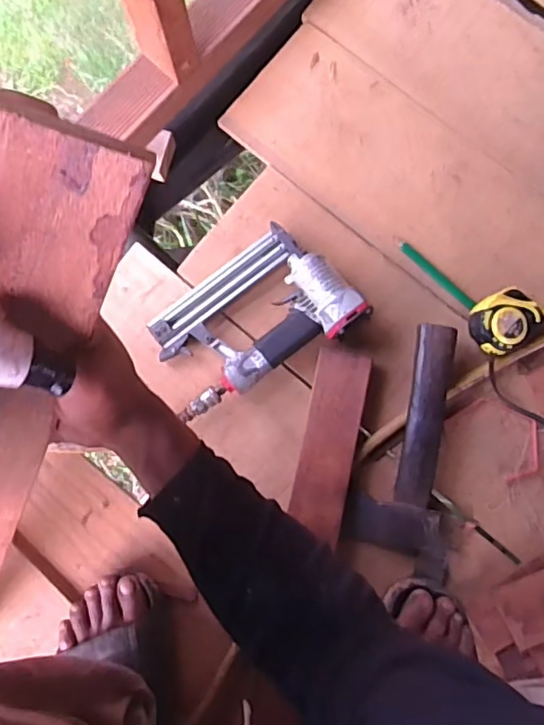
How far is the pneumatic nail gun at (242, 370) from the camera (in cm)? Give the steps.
Edge pixels: (179, 417), (349, 284)
True size across the line of sight ~ 26.5 cm
Size in the image = sqrt((349 - 179)**2 + (417 - 284)**2) = 216 px
Focal length ~ 550 px
Distance from the camera = focal length * true size / size in the image = 550 * 26.5 / 216 = 67.5 cm
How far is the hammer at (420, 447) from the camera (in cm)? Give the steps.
Edge pixels: (425, 324), (413, 576)
True size across the line of sight ~ 30.1 cm
Size in the image = sqrt((425 - 413)**2 + (576 - 324)**2) = 252 px
Distance from the camera = focal length * true size / size in the image = 550 * 30.1 / 252 = 65.7 cm
